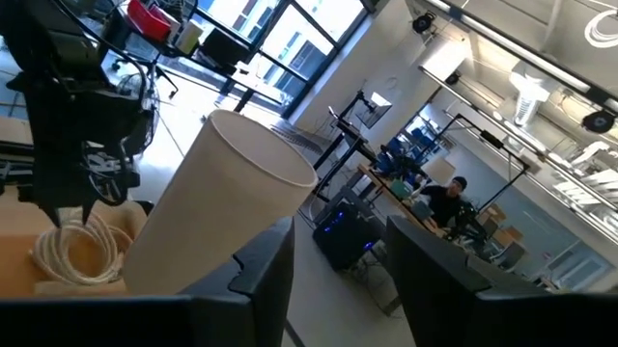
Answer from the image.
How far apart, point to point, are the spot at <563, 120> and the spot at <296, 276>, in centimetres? 445.6 cm.
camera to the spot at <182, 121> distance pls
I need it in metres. 3.436 m.
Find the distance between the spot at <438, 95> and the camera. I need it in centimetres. 549.3 cm.
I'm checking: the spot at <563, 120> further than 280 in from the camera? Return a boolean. False
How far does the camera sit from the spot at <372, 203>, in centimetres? 345.8 cm.
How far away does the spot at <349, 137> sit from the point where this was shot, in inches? 143.9 in.
